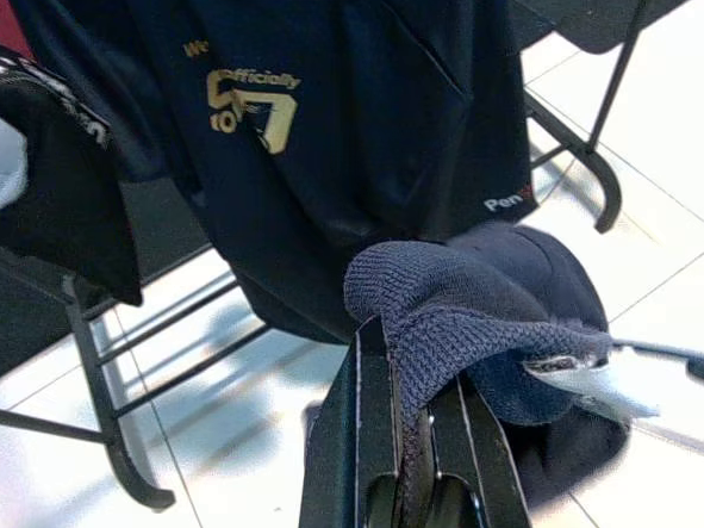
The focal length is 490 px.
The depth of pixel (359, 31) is 365 mm.
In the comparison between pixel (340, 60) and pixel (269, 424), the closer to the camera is pixel (340, 60).
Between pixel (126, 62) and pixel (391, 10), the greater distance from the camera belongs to pixel (126, 62).
